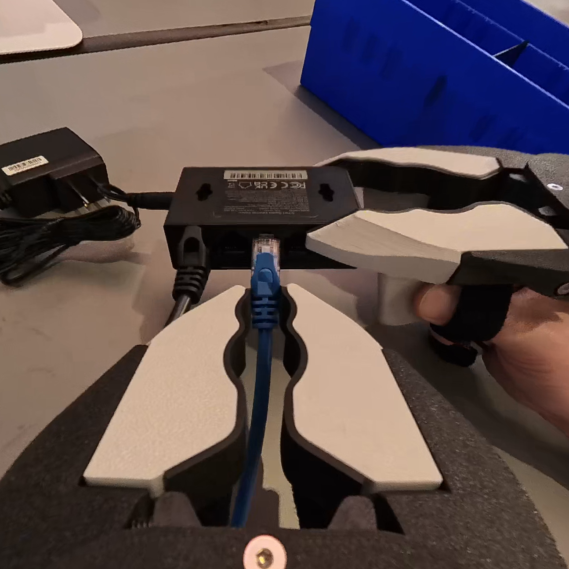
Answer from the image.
Operator: closest to cam between the surface at (98, 184) and the surface at (38, 30)?
Robot: The surface at (98, 184).
Operator: What's the depth to the surface at (356, 18)? I need it in centimetres.
Robot: 31.5 cm.
Operator: What's the straight distance from the surface at (505, 438) over to the surface at (38, 30)? I need it in centimetres.
Robot: 46.9 cm.
Operator: From where the camera stands, is the surface at (505, 438) or the surface at (467, 251) closer?
Robot: The surface at (467, 251).
